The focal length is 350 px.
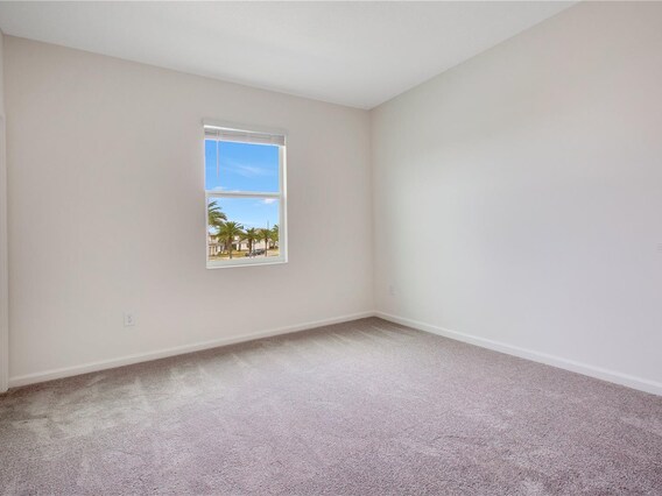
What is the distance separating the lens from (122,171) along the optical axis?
3023 millimetres

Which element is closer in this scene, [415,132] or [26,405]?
[26,405]

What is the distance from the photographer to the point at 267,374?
278 centimetres

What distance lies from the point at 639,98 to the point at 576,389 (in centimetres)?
195

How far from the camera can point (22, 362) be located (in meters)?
2.65

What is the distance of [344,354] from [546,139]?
2438mm

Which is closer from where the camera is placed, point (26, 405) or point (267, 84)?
point (26, 405)

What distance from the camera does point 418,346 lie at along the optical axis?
3.40 m

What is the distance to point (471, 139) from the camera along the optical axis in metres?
3.36

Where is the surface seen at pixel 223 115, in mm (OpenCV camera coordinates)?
(-1079, -1322, 3523)

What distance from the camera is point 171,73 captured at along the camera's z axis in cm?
326

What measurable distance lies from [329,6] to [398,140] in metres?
1.94

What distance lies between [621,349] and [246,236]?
10.8 ft

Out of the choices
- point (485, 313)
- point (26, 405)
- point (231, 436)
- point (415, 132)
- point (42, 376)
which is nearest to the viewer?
point (231, 436)

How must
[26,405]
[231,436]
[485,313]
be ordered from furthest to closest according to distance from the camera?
[485,313]
[26,405]
[231,436]

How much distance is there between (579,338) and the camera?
265 cm

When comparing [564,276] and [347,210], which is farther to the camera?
[347,210]

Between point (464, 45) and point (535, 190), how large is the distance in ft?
4.53

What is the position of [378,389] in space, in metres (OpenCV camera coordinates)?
(0.33, 0.99, 2.49)

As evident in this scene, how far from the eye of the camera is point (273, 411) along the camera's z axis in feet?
7.17

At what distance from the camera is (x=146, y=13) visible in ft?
8.09

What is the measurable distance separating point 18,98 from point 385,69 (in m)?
3.05

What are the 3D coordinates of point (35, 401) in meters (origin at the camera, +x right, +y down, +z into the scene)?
(-1.99, 1.03, 2.36)
